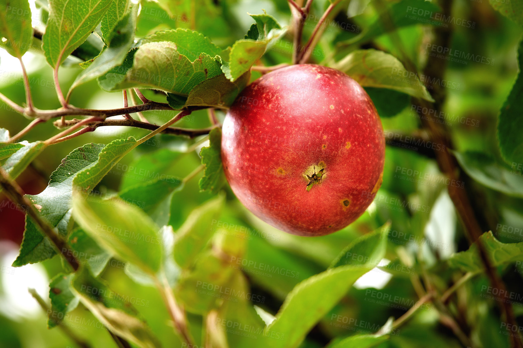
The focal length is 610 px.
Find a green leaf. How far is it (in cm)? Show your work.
Location: (166, 69)
Opposite edges: (110, 71), (219, 66)
Size in the image = sqrt((219 - 110)^2 + (71 - 66)^2) = 109 px
Actual size ≈ 4.4 cm
Distance = focal length * actual size / size in the image = 610 * 4.4 / 109 = 24.6 cm
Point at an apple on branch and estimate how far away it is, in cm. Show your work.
Location: (303, 149)
Opposite edges: (281, 69), (327, 233)
Size in the image = sqrt((327 - 281)^2 + (233 - 69)^2) = 170 px
Actual size ≈ 7.5 cm
Distance = focal length * actual size / size in the image = 610 * 7.5 / 170 = 26.9 cm
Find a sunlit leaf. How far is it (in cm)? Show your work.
Location: (55, 204)
Opposite edges: (22, 265), (88, 143)
Size in the image = sqrt((88 - 22)^2 + (265 - 143)^2) = 139 px
Actual size ≈ 6.0 cm
Distance = focal length * actual size / size in the image = 610 * 6.0 / 139 = 26.3 cm
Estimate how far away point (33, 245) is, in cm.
26.6
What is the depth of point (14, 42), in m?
0.268
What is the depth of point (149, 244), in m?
0.222
